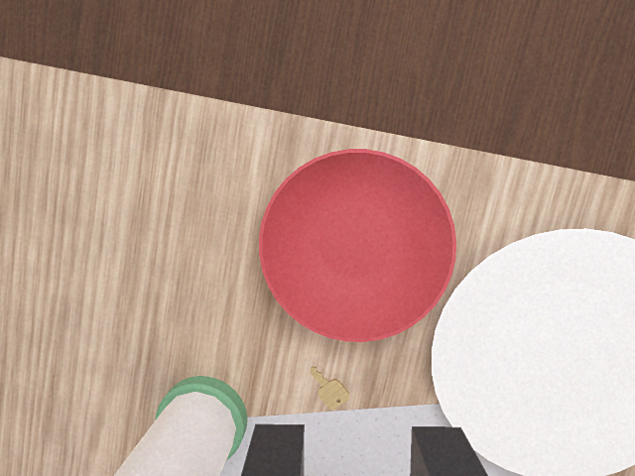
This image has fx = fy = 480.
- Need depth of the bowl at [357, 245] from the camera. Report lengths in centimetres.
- 44.6 centimetres
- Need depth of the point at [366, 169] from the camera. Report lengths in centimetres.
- 41.4 centimetres
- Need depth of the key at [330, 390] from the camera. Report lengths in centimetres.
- 47.4 centimetres
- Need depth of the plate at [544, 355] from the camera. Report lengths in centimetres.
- 44.8 centimetres
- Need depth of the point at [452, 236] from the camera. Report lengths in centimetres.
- 39.5 centimetres
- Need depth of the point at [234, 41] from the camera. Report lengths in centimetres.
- 102.3 centimetres
